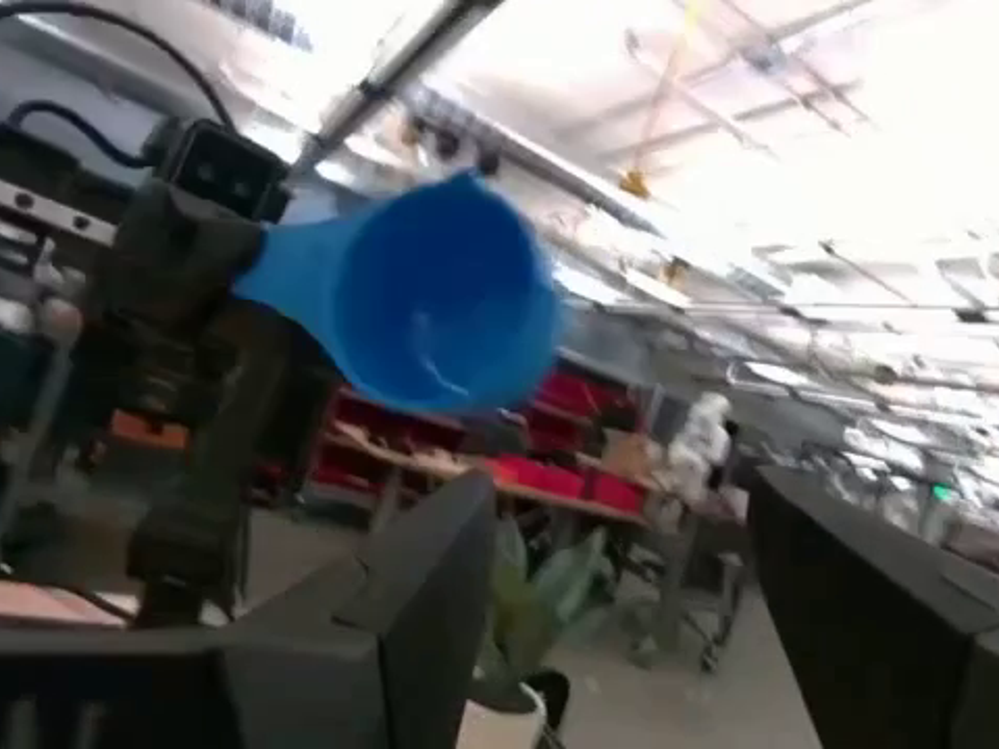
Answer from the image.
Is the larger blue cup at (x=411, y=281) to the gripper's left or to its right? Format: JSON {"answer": "left"}
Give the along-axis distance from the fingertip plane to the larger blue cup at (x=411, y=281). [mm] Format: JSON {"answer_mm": 133}
